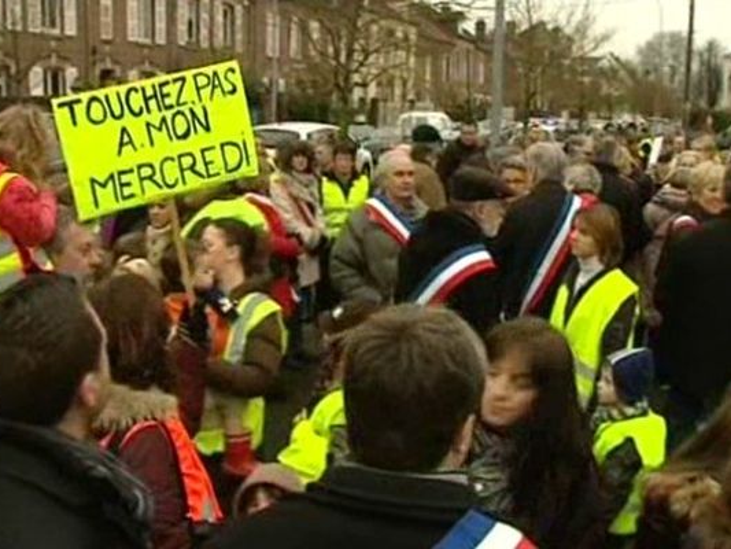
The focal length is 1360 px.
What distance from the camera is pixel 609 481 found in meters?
4.04

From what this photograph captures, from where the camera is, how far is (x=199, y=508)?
3.51 metres

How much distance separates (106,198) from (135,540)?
10.6 ft

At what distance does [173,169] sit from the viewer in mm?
5936

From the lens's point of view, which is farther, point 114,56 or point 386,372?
point 114,56

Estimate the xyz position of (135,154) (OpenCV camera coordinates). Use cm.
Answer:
(-99, -51, 584)

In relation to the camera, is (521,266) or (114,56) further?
(114,56)

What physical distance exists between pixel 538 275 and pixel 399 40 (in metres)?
33.3

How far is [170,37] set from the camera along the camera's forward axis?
53238 mm

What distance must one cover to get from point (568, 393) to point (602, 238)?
210 cm

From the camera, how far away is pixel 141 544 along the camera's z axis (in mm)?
2730

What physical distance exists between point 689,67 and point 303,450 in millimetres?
43977

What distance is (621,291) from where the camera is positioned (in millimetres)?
5736

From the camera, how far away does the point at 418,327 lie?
245 centimetres

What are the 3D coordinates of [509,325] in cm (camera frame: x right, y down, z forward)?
(42, 15, 400)

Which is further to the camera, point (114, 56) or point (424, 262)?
point (114, 56)

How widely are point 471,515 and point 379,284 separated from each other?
16.7ft

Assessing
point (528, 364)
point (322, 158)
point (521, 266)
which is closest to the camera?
point (528, 364)

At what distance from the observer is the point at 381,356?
2394 mm

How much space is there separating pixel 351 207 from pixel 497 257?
11.8 feet

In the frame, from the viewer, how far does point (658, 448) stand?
420 centimetres

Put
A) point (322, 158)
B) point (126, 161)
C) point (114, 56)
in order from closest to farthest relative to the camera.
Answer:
1. point (126, 161)
2. point (322, 158)
3. point (114, 56)

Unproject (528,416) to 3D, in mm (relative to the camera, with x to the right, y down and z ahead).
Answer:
(457, 398, 3819)
